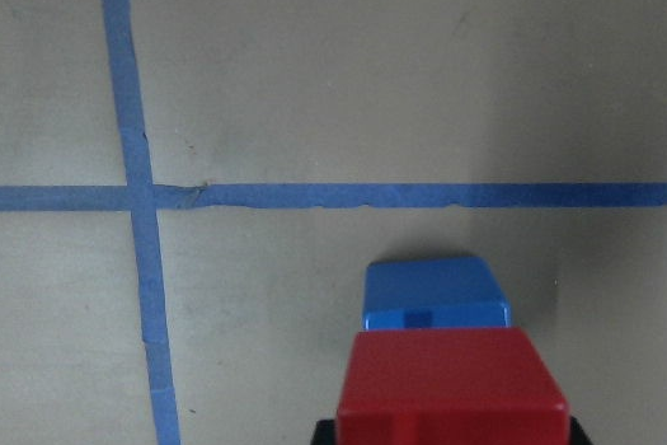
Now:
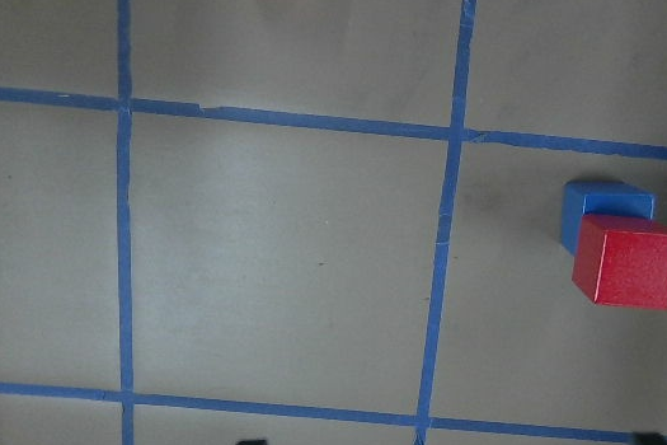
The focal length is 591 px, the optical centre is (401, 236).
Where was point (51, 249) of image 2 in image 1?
out of view
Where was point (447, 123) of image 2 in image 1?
[121, 179]
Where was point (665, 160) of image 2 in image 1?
[545, 208]
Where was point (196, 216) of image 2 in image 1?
out of view
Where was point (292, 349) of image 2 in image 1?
out of view
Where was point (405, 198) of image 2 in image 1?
[75, 320]
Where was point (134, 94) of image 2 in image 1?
out of view
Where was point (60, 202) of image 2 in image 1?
out of view
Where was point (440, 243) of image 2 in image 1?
[157, 390]
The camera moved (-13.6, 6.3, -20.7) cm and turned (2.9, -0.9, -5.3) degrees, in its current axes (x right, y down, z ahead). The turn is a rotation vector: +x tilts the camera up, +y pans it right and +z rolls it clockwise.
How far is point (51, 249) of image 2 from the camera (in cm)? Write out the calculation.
Same point in image 1: out of view, so can't triangulate
Depth by eye ≈ 45.6 cm
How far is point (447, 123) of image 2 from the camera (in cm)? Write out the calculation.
Same point in image 1: (121, 179)
Lens distortion: small
Corrected for the turn = (121, 179) rotated by (-2.9, 0.9, 5.3) degrees = (139, 184)
Parallax in x = 139 - 447 = -308 px
Pixels from centre = 139 - 401 = -262 px
Depth = (focal length * move right - pixels from centre * move ahead) / parallax = (591 * (-13.6) - (-262) * (-20.7)) / (-308) = (-8037.6 - 5423.4) / (-308) = -13461 / (-308) = 43.7 cm
